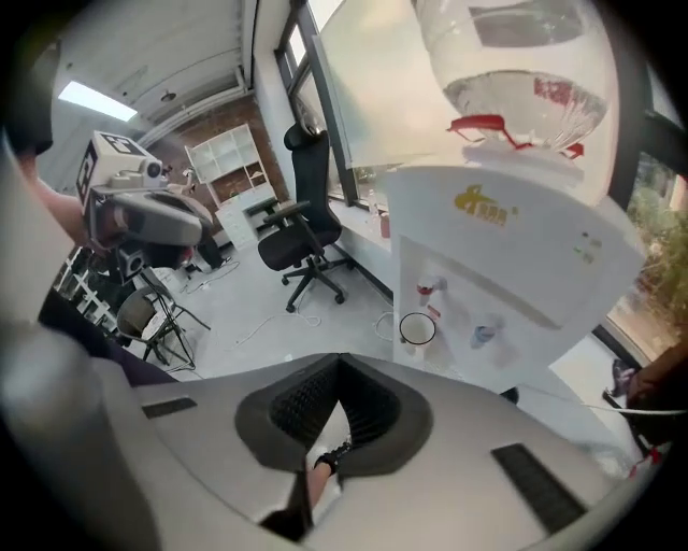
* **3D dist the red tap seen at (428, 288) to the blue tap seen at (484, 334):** 0.3 feet.
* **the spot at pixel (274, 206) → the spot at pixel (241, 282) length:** 3.6 feet.
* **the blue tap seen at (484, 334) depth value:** 0.5 feet.
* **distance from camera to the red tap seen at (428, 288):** 0.8 feet.
